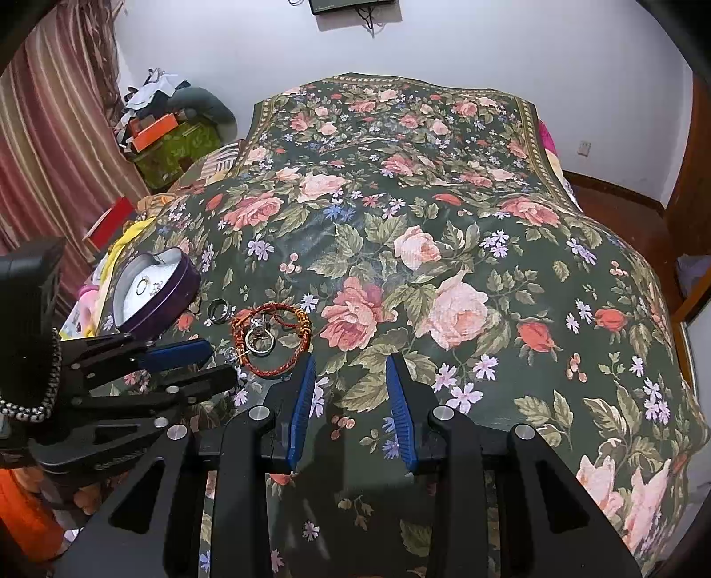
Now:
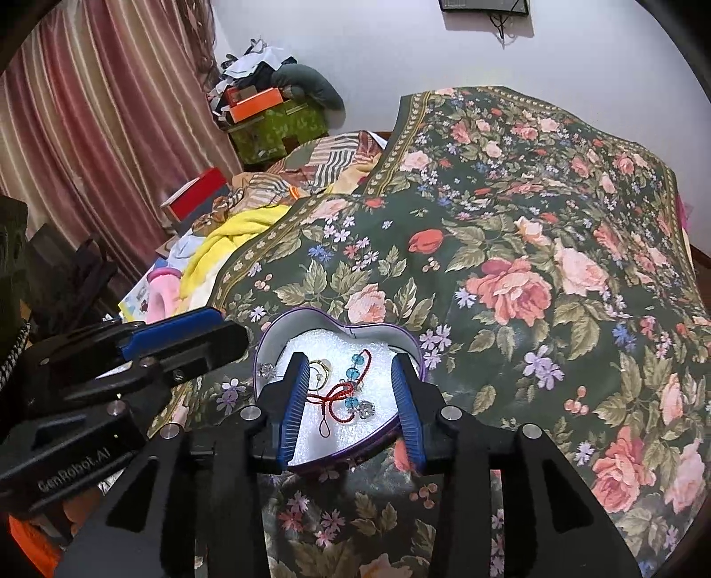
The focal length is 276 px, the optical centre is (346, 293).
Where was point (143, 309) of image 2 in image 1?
[79, 330]
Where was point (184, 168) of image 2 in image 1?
[98, 201]
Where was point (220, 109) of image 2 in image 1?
[125, 141]
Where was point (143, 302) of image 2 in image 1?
[78, 324]
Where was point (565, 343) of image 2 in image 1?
[276, 228]
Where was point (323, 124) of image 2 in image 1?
[218, 139]
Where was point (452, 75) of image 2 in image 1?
[324, 69]
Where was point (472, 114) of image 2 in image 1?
[312, 104]
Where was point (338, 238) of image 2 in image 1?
[175, 219]
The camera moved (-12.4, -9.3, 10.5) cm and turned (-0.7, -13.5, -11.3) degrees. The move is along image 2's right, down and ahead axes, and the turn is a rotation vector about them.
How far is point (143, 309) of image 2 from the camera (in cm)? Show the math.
Same point in image 1: (79, 330)
Lens distortion: too large to triangulate
Estimated depth ≈ 63.8 cm
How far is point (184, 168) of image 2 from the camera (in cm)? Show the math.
Same point in image 1: (98, 201)
Lens distortion: too large to triangulate
Estimated depth ≈ 133.7 cm
